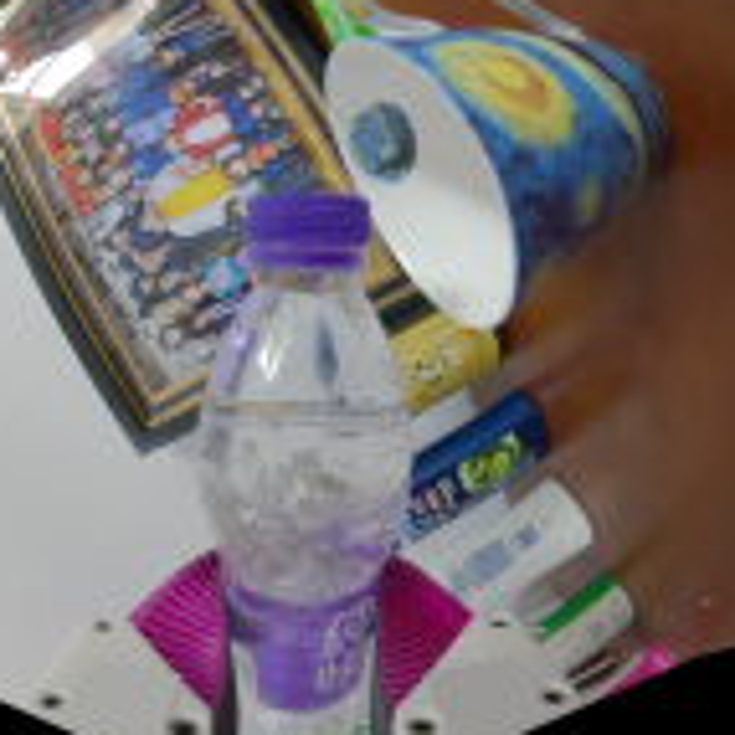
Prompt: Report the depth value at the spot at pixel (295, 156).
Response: approx. 14.1 inches

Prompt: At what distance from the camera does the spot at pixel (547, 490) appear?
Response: approx. 15.2 inches

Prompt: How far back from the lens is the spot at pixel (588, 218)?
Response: approx. 4.1 inches

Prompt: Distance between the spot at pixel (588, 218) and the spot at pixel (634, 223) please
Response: approx. 3.7 inches

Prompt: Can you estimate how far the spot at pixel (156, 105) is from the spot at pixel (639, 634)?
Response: approx. 26.4 inches

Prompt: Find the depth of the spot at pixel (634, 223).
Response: approx. 6.6 inches

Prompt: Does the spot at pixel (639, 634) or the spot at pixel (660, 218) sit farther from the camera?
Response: the spot at pixel (639, 634)

